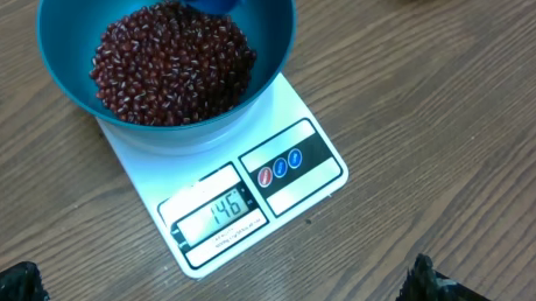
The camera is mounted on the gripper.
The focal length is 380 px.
You point straight at the upright blue bowl at (68,50) after moving 11 centimetres to the left and 2 centimetres up.
The straight-line distance between the gripper tips and the white scale at (161,177) is 21 centimetres.
The upright blue bowl at (68,50) has a depth from the camera of 26 centimetres.
